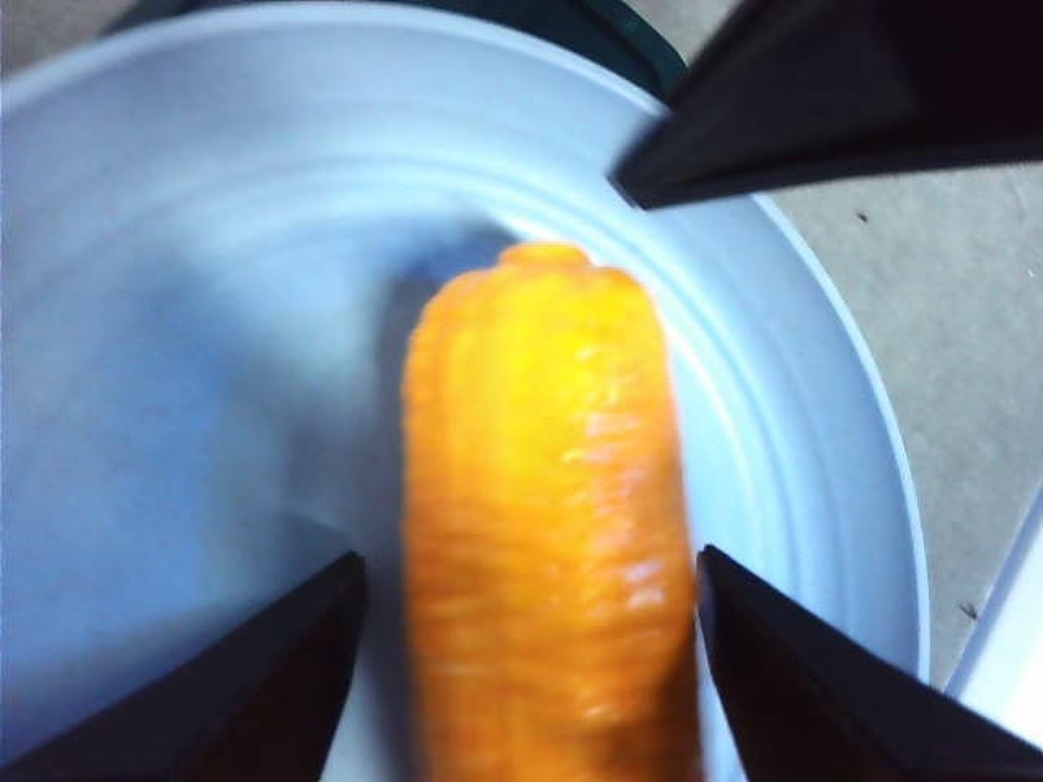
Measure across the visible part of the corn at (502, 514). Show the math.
Actual size ~ 4.3 cm
Edges: (402, 517), (684, 509)
Size in the image = sqrt((684 - 402)**2 + (517 - 509)**2) = 282 px
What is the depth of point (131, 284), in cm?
12.0
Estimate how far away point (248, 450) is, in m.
0.13
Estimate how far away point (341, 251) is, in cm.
13.9
